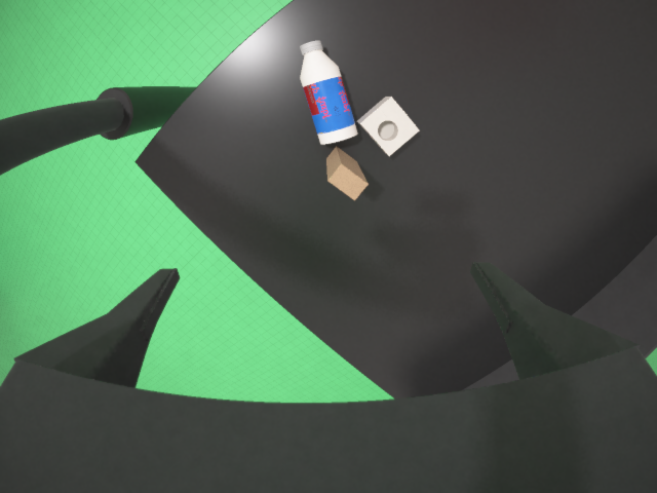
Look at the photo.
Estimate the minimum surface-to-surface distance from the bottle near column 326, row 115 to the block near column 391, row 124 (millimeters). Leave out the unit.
5
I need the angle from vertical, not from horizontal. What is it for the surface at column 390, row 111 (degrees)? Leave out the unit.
90
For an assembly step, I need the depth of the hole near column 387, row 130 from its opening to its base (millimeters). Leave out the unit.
25
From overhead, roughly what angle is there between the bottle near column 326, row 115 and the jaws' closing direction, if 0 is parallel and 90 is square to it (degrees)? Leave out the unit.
74
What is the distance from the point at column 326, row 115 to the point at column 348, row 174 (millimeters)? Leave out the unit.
105
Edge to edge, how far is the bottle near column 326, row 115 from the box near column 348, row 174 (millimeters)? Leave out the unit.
14
